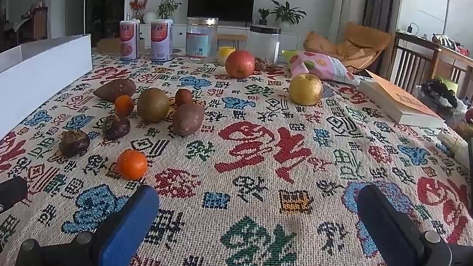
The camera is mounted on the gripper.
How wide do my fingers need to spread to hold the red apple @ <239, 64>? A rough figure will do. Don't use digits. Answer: seven centimetres
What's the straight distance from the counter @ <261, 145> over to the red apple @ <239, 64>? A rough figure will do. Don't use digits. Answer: twenty-six centimetres
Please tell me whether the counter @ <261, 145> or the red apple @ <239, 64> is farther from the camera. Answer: the red apple
